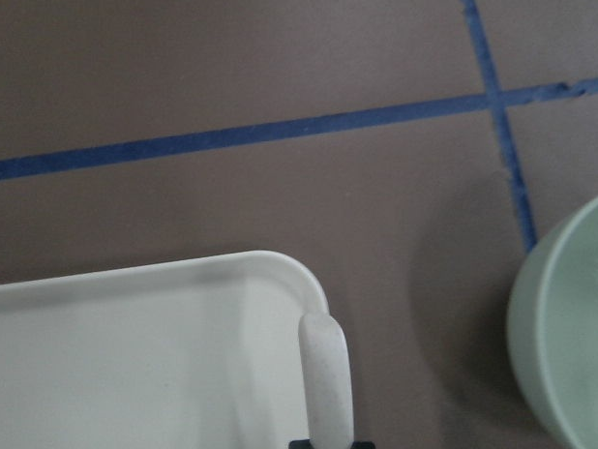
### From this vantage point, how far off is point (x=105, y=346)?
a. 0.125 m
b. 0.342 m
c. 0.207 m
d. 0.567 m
c.

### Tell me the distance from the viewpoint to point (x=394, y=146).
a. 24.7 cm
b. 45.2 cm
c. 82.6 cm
a.

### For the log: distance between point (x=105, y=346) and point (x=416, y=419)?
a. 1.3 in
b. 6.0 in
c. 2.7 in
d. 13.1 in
b.

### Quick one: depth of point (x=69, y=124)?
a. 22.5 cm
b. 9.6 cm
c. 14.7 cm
a.

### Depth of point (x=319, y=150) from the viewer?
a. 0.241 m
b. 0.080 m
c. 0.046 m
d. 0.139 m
a.

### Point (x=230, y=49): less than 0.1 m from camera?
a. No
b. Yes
a.

